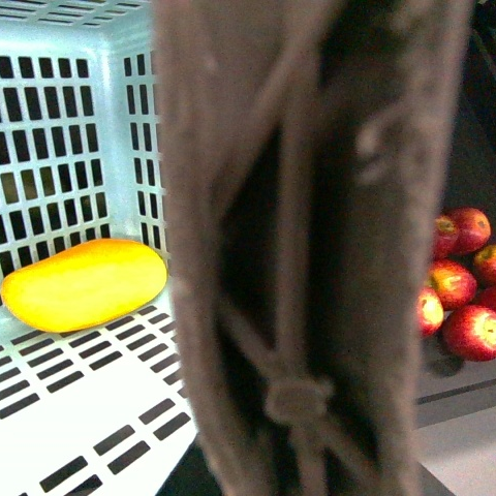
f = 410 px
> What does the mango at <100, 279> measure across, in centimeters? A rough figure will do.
6
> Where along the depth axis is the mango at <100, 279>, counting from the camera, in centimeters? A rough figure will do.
29
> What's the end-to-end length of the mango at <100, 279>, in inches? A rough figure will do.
4
